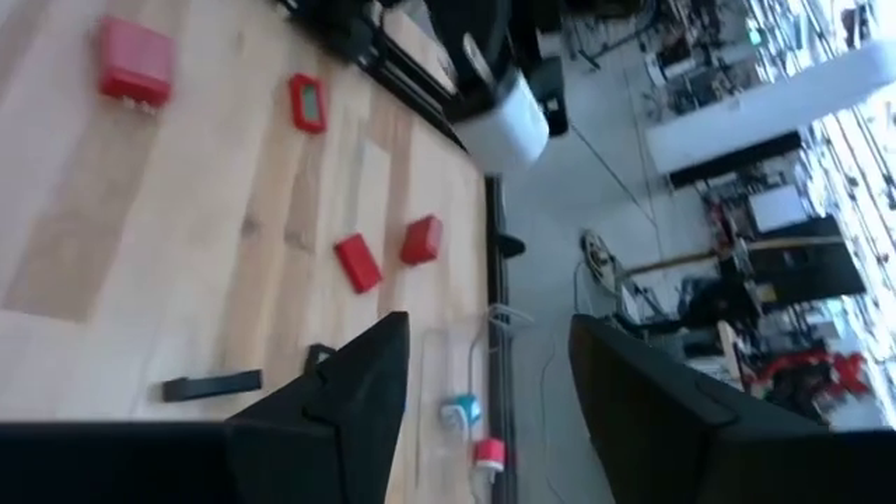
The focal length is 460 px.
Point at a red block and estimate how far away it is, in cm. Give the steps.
Position in the image: (353, 252)
Edge pixels: (346, 240), (371, 287)
Apparent size = √((371 − 346)² + (287 − 240)²) = 53 px
True size ≈ 5.9 cm
Depth = focal length × true size ÷ apparent size = 460 × 5.9 ÷ 53 = 51.2 cm
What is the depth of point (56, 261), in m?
0.31
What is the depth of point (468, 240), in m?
0.72
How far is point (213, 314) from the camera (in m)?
0.38
